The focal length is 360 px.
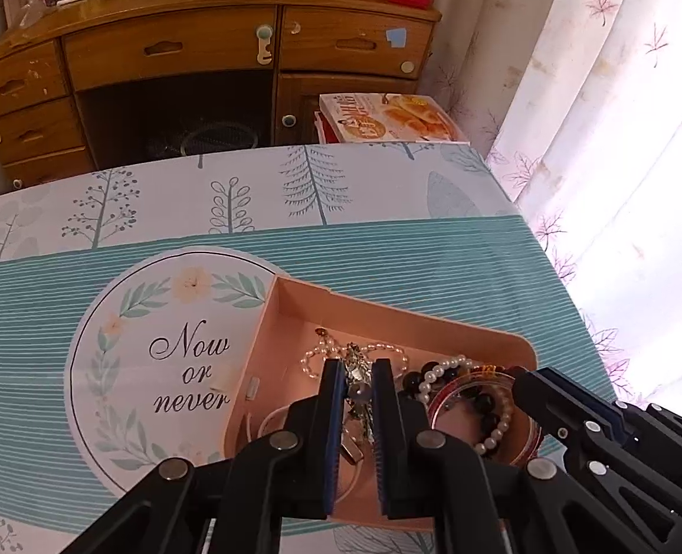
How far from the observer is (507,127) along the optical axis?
1.862 ft

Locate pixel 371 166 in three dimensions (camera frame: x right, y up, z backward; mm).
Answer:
(31, 115, -363)

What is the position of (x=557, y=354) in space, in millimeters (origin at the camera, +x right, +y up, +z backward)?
(182, -67, -264)

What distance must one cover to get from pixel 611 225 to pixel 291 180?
38.0cm

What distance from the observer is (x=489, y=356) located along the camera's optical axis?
0.780ft

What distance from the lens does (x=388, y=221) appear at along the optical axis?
1.056ft

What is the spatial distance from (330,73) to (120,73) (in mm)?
477

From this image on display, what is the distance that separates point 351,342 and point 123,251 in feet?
0.67

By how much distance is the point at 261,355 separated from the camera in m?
0.20

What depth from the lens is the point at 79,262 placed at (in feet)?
0.83

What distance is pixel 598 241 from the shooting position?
0.38 metres

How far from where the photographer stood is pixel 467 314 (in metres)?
0.28

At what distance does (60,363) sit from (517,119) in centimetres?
70.2

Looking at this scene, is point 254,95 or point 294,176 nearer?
point 294,176

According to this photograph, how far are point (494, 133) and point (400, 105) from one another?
192mm

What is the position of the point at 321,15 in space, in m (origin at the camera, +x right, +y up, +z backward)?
(-0.047, 0.526, -0.595)

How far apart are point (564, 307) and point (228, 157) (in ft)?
1.19

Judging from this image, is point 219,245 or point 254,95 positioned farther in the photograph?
point 254,95

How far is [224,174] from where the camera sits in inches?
13.01

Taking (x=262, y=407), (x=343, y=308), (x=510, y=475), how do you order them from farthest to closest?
(x=343, y=308)
(x=262, y=407)
(x=510, y=475)

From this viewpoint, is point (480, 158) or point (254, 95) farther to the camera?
point (254, 95)

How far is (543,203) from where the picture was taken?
19.14 inches

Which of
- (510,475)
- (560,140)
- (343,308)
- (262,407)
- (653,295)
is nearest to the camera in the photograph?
(510,475)
